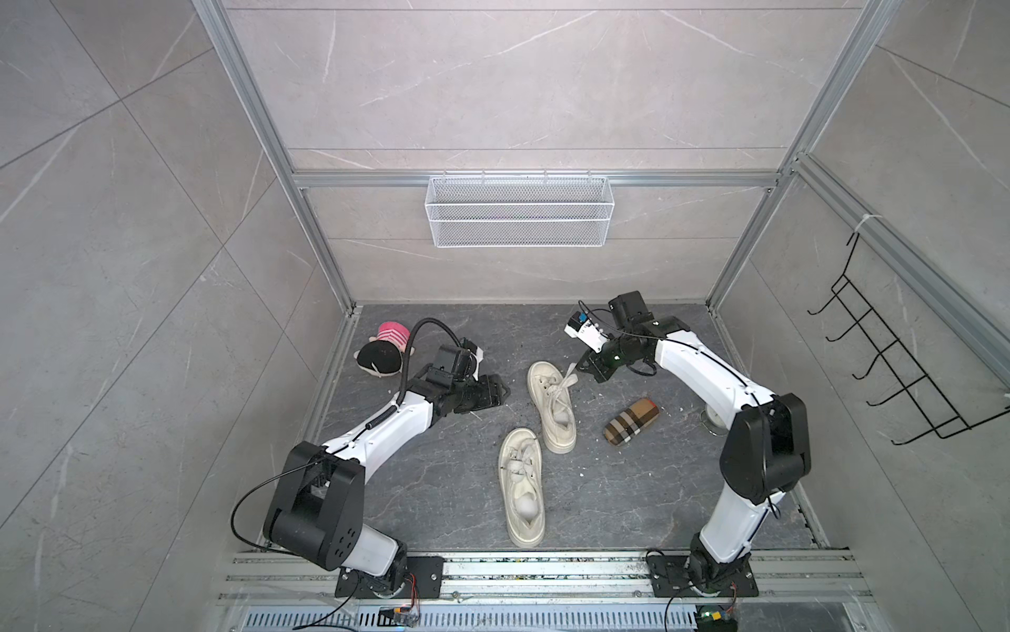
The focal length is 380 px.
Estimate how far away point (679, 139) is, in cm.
88.8
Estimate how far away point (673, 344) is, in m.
0.616
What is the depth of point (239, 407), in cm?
79.5
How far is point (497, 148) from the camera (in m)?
0.892
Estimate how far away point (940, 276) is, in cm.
60.8
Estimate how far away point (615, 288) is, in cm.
123.7
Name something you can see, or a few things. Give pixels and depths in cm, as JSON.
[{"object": "aluminium corner frame post", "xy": [875, 14], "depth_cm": 69.3}, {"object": "white wire mesh basket", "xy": [455, 218], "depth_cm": 95.6}, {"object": "black wire hook rack", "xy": [945, 421], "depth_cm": 59.3}]
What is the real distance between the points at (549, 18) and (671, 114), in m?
0.325
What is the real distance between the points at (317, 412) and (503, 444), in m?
0.521
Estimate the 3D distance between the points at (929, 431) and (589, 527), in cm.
59.7
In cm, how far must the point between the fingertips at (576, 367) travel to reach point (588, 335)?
11.2
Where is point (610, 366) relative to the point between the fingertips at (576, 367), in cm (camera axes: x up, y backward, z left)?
1.1, 9.8, -5.4
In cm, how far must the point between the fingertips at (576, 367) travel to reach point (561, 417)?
13.0
